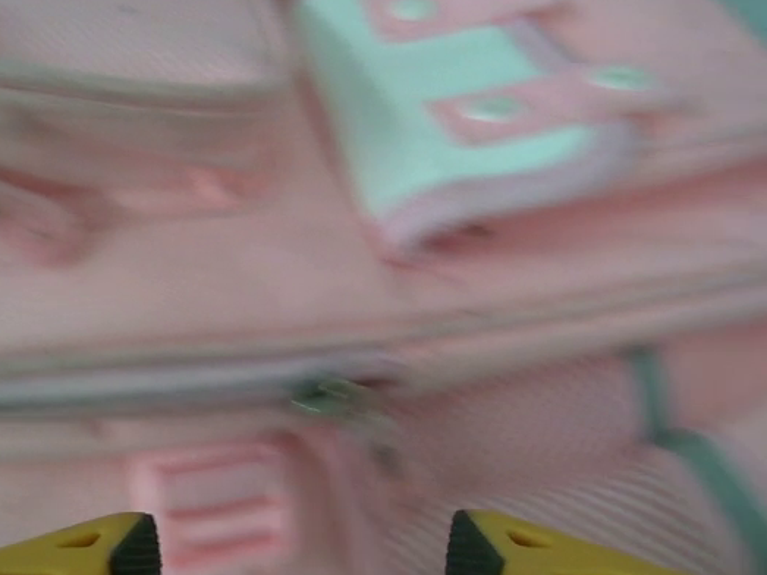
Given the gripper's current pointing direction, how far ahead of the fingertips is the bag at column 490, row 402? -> 0.047 m
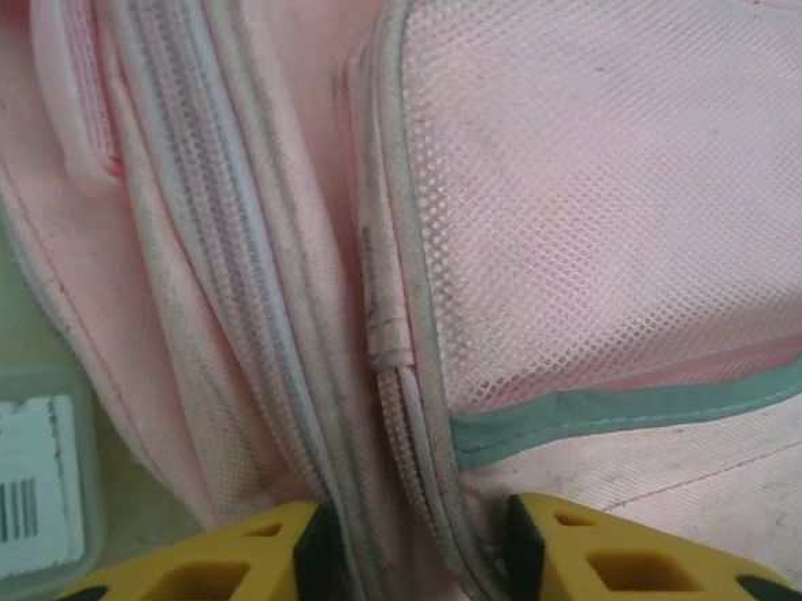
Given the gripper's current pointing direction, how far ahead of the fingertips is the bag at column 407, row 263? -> 0.013 m
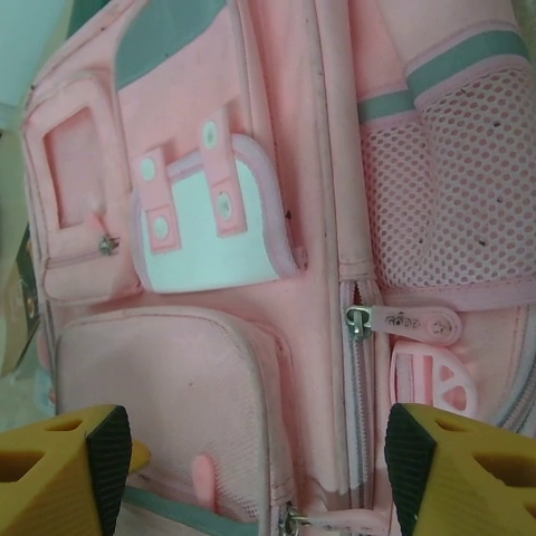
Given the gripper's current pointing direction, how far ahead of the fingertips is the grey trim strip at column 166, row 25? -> 0.200 m
